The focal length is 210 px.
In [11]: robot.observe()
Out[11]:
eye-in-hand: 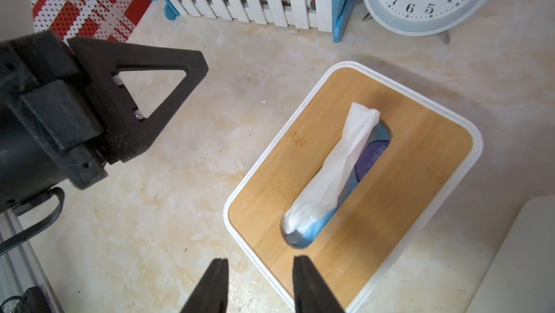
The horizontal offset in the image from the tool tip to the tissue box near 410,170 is 11.4 cm to the right.
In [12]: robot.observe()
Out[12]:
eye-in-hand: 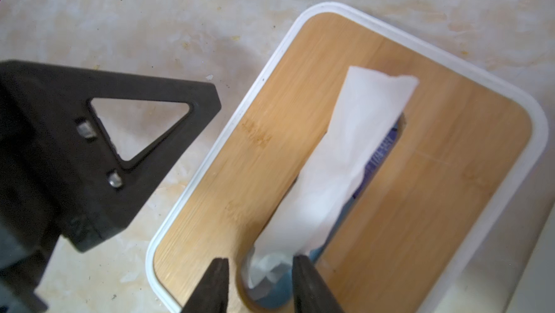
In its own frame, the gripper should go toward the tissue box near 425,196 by 7.6 cm to the right and 2.9 cm up.
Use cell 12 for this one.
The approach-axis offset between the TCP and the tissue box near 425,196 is 1.6 cm.
